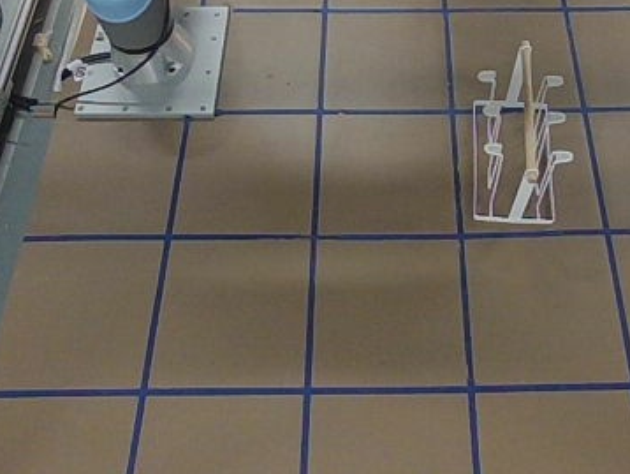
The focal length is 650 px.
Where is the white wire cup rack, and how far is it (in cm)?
(512, 136), 114.6 cm
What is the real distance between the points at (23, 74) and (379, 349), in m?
1.754
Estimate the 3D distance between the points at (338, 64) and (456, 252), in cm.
42.5
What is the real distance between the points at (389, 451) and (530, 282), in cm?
32.9
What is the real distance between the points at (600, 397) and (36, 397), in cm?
81.8
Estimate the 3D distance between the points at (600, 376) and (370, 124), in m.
0.552
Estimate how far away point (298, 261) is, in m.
1.039
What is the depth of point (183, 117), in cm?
117.8
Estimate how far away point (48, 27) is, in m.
2.309
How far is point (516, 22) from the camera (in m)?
1.280
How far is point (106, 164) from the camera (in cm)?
112.8
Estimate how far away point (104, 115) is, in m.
1.175
